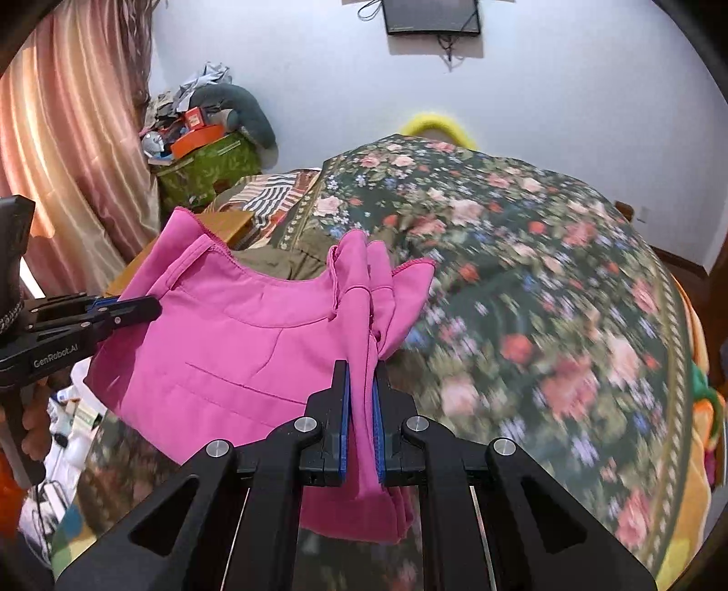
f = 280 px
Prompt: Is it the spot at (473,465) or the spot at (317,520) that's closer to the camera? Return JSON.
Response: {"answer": "spot at (473,465)"}

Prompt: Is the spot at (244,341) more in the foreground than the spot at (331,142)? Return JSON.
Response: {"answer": true}

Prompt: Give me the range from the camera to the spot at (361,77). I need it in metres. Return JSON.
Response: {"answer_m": 1.012}

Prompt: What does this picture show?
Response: It shows a pink garment held by black grippers above a dark floral cloth in a room.

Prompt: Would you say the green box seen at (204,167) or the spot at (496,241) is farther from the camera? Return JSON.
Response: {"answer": "green box seen at (204,167)"}

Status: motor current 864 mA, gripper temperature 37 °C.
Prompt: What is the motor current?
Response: 864 mA

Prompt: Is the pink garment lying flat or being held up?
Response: The pink garment is being held up by the grippers, with its cloth bunched and hanging.

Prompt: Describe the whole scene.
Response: Two black grippers are holding a pink garment over a surface covered with a dark green floral cloth. Behind it are a pale wall with a dark screen or panel, a shiny curtain on the left, and a pile of items on a green box. Part of a person's hand can be seen at the left edge, holding one of the grippers.

